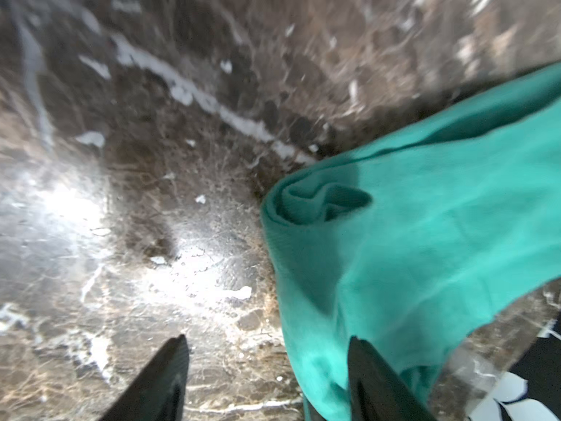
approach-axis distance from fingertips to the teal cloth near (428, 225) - 3 in
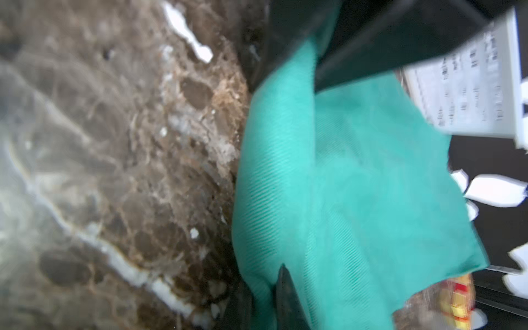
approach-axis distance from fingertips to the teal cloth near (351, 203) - 2 in
